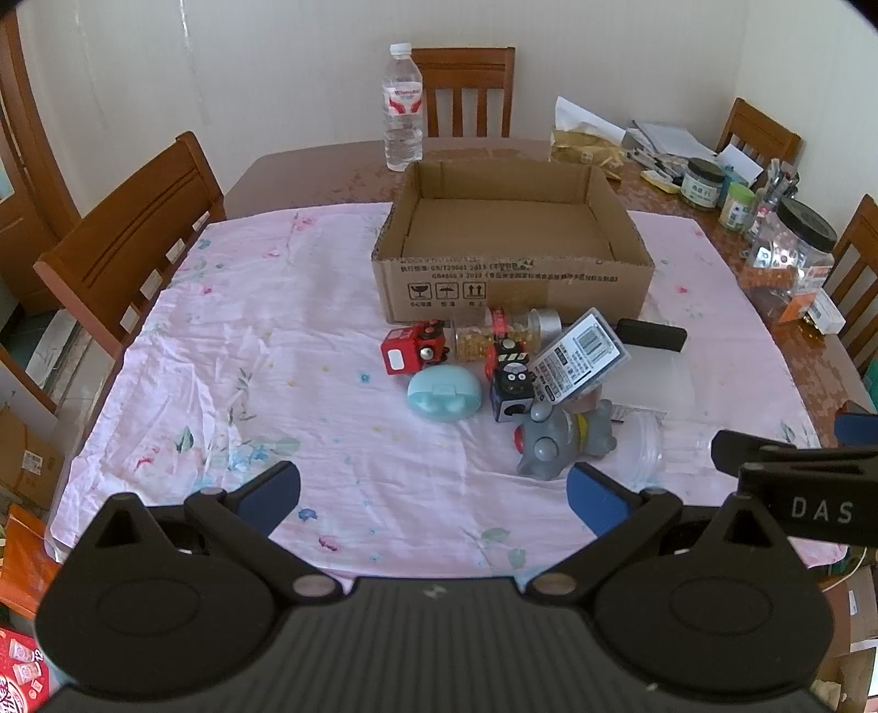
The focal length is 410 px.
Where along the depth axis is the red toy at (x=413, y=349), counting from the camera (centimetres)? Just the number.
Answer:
32.3
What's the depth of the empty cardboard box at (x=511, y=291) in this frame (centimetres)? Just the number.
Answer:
34.9
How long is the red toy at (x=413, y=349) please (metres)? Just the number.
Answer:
0.054
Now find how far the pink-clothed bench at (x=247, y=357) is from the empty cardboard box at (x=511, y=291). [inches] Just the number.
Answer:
10.0
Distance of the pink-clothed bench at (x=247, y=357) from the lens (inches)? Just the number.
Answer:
14.4
